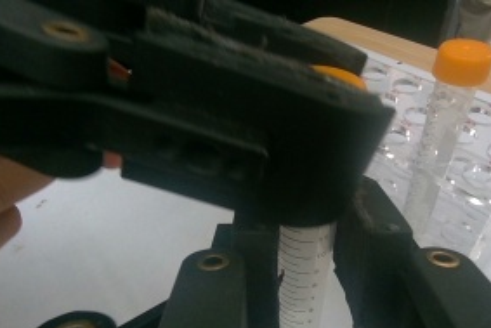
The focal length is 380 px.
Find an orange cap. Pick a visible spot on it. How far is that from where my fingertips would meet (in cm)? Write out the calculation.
Where the fingertips would meet: at (308, 230), depth ~ 11.2 cm
Orange cap: at (464, 59), depth ~ 14.1 cm
Ahead = object depth - fingertip depth = 14.1 - 11.2 = 2.9 cm
Right of the fingertips ~ 6.1 cm
Down from the fingertips ~ -6.2 cm
Total distance = sqrt(ahead**2 + right**2 + down**2) = sqrt(2.9**2 + 6.1**2 + (-6.2)**2) = 9.2 cm
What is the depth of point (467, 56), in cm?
14.1
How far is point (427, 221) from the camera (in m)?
0.200
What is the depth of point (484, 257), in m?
0.223
